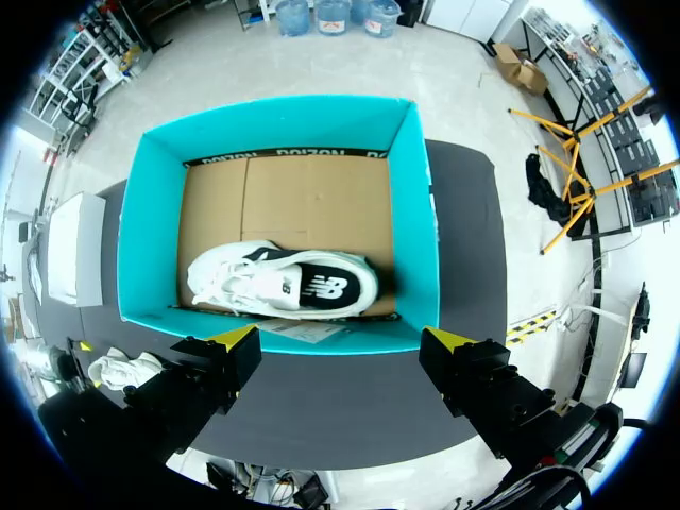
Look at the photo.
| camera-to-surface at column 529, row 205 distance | 119.7cm |
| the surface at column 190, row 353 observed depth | 6.2cm |
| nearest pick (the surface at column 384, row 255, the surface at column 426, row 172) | the surface at column 426, row 172 |
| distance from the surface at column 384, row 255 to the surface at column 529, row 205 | 158.8cm |
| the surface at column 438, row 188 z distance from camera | 37.0cm |
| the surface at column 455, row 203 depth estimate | 37.1cm |
